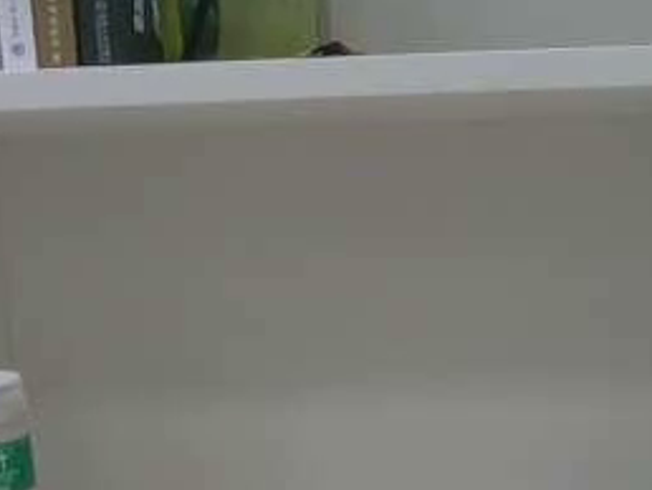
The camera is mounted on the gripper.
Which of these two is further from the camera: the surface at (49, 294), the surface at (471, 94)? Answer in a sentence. Checking the surface at (49, 294) against the surface at (471, 94), the farther from the camera turns out to be the surface at (49, 294).
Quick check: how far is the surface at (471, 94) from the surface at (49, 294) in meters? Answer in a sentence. Going straight from the surface at (471, 94) to the surface at (49, 294) covers 0.389 m.
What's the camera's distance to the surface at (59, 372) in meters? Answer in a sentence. From the look of it, the surface at (59, 372) is 0.735 m from the camera.
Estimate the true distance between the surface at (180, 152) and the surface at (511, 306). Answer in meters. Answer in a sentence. The Euclidean distance from the surface at (180, 152) to the surface at (511, 306) measures 0.253 m.
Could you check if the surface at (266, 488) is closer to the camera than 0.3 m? no
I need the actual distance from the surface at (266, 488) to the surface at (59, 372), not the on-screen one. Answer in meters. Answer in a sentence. The Euclidean distance from the surface at (266, 488) to the surface at (59, 372) measures 0.171 m.
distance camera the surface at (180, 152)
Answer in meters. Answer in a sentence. From the viewpoint of this photo, the surface at (180, 152) is 0.712 m away.
